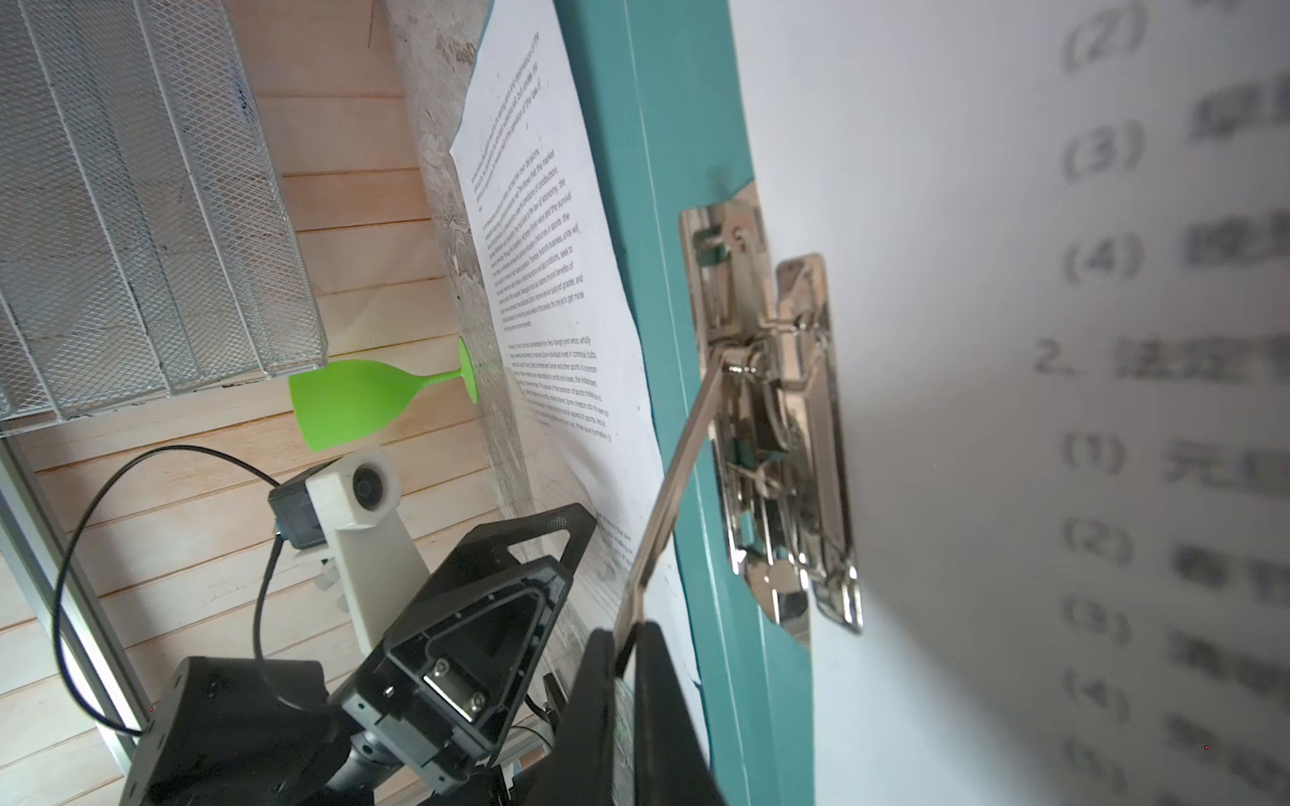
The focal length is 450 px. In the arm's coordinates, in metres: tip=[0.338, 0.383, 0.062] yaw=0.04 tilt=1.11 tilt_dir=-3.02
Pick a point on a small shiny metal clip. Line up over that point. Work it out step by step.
Small shiny metal clip: pixel (775, 433)
Spot straight below the gripper: (744, 580)
Error right in the image ≈ 0.000 m
Error up in the image ≈ 0.040 m
Image right, in the arm's axes = (cos(yaw), sin(yaw)) = (cos(0.04), sin(0.04)) = (0.999, 0.040)
Image up, in the arm's axes = (-sin(yaw), cos(yaw)) = (-0.040, 0.999)
Move = error right × image right + error up × image up = 0.000 × (0.999, 0.040) + 0.040 × (-0.040, 0.999) = (-0.002, 0.040) m
New position = tip + move = (0.338, 0.383) + (-0.002, 0.040) = (0.336, 0.423) m
Length of the move = √((-0.002)² + 0.040²) = 0.040 m
Already lined up (within 0.02 m)? 0.040 ≥ 0.02, so no
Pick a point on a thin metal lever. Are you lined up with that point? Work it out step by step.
Thin metal lever: pixel (676, 481)
Spot straight below the gripper: (744, 580)
Error right in the image ≈ -0.008 m
Error up in the image ≈ 0.029 m
Image right, in the arm's axes = (cos(yaw), sin(yaw)) = (cos(0.04), sin(0.04)) = (0.999, 0.040)
Image up, in the arm's axes = (-sin(yaw), cos(yaw)) = (-0.040, 0.999)
Move = error right × image right + error up × image up = -0.008 × (0.999, 0.040) + 0.029 × (-0.040, 0.999) = (-0.009, 0.029) m
New position = tip + move = (0.338, 0.383) + (-0.009, 0.029) = (0.329, 0.412) m
Length of the move = √((-0.009)² + 0.029²) = 0.030 m
Lined up (within 0.02 m)? 0.030 ≥ 0.02, so no
